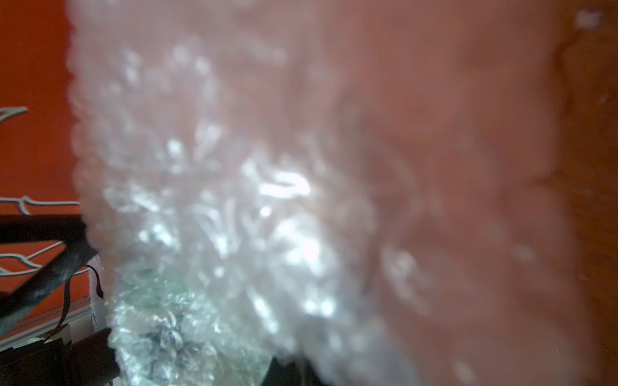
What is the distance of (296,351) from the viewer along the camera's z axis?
67 mm

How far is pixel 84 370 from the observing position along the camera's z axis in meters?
0.274

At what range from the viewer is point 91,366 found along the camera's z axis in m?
0.279
